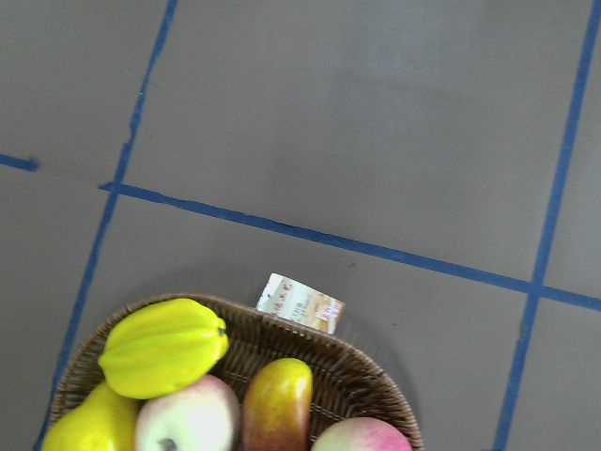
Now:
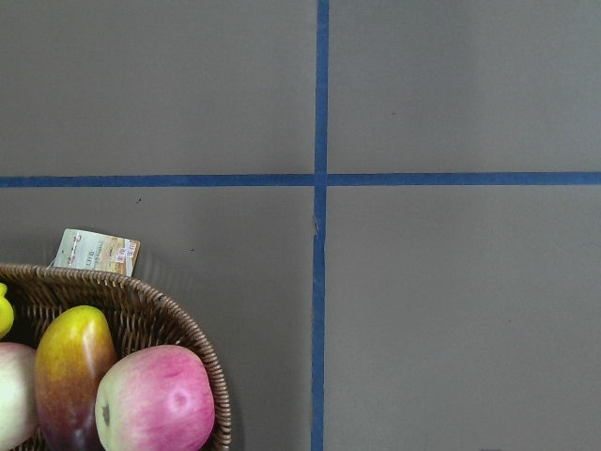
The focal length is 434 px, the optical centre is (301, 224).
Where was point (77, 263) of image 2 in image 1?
[284, 311]
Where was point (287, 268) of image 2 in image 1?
[485, 365]
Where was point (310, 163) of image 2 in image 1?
[527, 271]
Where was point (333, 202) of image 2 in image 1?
[545, 314]
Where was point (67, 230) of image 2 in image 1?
[274, 275]
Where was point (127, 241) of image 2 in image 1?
[332, 301]
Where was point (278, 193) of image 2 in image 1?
[490, 291]
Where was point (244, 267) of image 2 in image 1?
[442, 354]
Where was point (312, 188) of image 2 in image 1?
[524, 295]
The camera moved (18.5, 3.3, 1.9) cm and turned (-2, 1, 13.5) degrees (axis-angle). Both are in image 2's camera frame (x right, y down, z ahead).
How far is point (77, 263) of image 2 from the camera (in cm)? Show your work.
Same point in image 1: (284, 311)
Lens distortion: small
Without the rotation = (284, 311) rotated by (2, -1, -13.5) degrees = (296, 298)
Shift in x = 296 - 77 = 219 px
Pixels from centre = 296 - 301 = -5 px
Depth = (focal length * move right - pixels from centre * move ahead) / shift = (434 * 18.5 - (-5) * 1.9) / 219 = (8029 - (-9.5)) / 219 = 8038.5 / 219 = 36.7 cm
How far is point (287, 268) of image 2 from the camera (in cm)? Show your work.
Same point in image 1: (485, 365)
Lens distortion: small
Without the rotation = (485, 365) rotated by (2, -1, -13.5) degrees = (500, 303)
Shift in x = 500 - 287 = 213 px
Pixels from centre = 500 - 301 = 199 px
Depth = (focal length * move right - pixels from centre * move ahead) / shift = (434 * 18.5 - 199 * 1.9) / 213 = (8029 - 378.1) / 213 = 7650.9 / 213 = 35.9 cm
